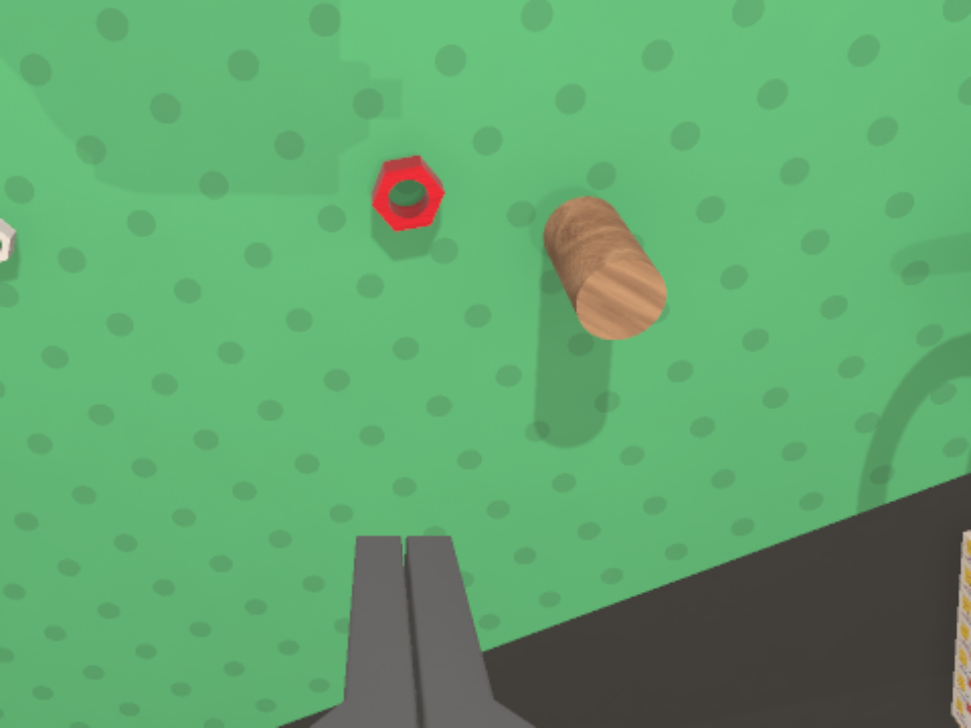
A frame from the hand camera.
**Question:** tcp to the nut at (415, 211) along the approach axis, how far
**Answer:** Close to 17.3 cm.

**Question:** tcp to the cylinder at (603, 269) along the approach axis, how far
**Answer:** Close to 13.1 cm.

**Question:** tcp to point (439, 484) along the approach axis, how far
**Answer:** Close to 17.7 cm.

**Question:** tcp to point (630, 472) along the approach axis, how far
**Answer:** Close to 17.7 cm.

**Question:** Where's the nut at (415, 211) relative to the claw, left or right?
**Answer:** My answer: right.

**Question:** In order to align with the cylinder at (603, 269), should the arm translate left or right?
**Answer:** From what I can see, right.

